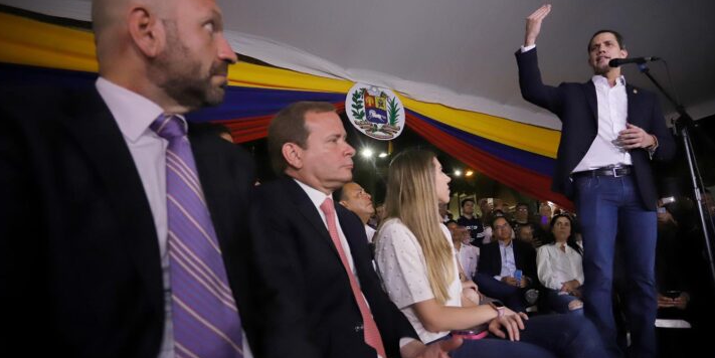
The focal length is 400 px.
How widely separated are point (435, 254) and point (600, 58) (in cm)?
158

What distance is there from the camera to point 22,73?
85.6 inches

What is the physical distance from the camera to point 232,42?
299cm

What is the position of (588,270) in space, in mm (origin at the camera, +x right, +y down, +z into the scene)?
(1116, 439, 1955)

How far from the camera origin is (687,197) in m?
4.45

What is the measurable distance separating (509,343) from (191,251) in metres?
1.07

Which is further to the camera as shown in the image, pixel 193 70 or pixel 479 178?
pixel 479 178

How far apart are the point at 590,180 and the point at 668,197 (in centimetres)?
395

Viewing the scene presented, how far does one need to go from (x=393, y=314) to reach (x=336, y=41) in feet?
8.51

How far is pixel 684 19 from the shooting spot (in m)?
3.58

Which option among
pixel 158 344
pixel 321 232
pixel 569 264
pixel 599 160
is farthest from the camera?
pixel 569 264

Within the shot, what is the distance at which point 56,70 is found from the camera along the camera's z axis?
2281 mm

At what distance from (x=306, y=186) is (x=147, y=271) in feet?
2.71

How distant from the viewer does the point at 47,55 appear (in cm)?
225

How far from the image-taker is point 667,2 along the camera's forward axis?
11.0 ft

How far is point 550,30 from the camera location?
3.56 m

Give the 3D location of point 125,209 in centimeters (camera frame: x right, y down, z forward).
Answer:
(-39, 5, 67)

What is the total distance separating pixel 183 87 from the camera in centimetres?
87

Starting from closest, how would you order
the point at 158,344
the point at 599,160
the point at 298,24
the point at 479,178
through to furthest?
the point at 158,344, the point at 599,160, the point at 298,24, the point at 479,178

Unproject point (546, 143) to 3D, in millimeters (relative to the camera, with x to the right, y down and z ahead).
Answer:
(2266, -429, 4852)

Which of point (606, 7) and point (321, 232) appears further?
point (606, 7)

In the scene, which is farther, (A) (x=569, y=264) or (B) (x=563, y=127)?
(A) (x=569, y=264)

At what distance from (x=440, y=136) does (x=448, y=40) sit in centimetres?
97
